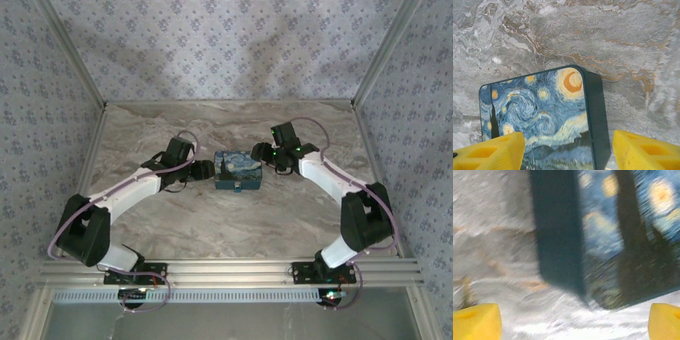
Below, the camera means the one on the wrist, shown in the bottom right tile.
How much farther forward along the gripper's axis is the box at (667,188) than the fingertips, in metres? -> Ignoring sideways offset, the box at (667,188) is ahead of the fingertips along the tool axis by 0.088 m.
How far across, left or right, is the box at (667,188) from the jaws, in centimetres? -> I need to move sideways to line up with the box at (667,188), and the move is 6.0 cm right.
